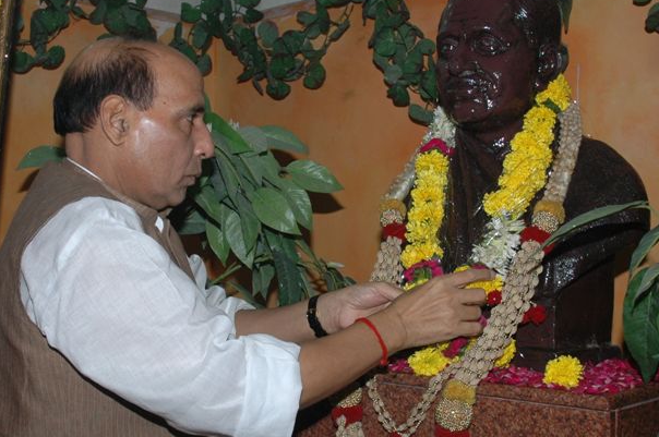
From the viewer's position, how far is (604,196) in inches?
82.4

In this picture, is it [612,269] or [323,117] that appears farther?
[323,117]

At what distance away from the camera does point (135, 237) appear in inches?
60.2

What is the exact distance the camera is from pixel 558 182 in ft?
6.90

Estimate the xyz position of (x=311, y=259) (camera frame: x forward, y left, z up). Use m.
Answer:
(2.63, 0.06, -0.13)

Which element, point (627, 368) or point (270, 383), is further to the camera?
point (627, 368)

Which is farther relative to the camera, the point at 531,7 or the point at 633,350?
the point at 531,7

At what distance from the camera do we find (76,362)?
4.90 feet

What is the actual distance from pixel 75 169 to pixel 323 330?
72cm

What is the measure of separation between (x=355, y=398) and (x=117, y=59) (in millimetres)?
997

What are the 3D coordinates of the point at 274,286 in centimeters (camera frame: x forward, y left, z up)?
(352, 23, -28)

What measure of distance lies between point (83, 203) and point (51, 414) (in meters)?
0.40

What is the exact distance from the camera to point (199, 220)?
8.46 feet

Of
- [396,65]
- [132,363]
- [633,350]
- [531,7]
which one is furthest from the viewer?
[396,65]

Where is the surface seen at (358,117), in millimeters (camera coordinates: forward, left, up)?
(3394, -115, 406)

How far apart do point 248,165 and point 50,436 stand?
1014 mm

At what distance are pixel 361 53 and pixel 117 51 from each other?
1722mm

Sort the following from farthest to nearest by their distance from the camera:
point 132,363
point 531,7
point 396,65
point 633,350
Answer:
point 396,65 → point 531,7 → point 633,350 → point 132,363

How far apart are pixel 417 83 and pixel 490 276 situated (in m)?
1.32

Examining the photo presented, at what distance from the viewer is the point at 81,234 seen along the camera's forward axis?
153 centimetres

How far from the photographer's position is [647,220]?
213 cm

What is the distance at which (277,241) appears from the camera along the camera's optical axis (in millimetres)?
2500

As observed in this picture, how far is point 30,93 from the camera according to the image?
3.31m
